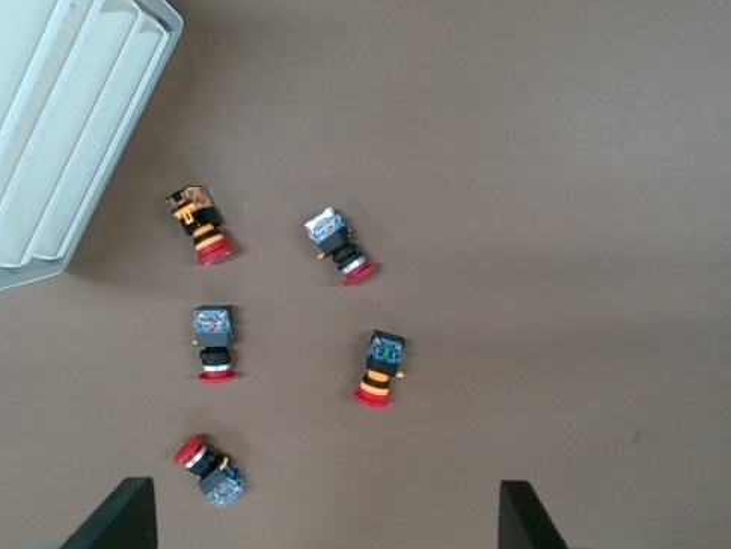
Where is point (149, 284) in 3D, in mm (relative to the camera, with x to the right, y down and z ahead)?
(-230, 11, 621)

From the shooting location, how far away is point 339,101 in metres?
0.597

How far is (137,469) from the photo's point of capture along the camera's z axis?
65.1cm

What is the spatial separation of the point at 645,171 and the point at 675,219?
6.2cm

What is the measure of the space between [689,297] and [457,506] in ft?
1.131

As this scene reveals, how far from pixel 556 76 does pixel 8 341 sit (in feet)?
2.114

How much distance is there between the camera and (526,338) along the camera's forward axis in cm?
63.4

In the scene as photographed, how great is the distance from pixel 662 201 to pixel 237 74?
1.503ft

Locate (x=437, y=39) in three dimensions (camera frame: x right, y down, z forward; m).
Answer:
(0.072, -0.234, 0.589)

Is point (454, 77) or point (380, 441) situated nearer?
point (454, 77)

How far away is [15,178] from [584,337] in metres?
0.559

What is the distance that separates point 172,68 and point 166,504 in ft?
1.563

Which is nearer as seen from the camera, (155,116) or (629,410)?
(155,116)

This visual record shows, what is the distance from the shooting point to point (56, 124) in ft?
1.562

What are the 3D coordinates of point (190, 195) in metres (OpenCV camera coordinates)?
(-0.173, -0.078, 0.580)

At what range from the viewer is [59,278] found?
61.9 centimetres

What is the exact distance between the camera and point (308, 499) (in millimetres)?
659

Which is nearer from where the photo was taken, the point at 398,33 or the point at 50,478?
the point at 398,33

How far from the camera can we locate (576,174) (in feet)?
1.997

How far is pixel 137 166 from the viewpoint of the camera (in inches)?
23.77

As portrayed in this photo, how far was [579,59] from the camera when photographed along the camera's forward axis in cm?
59.2
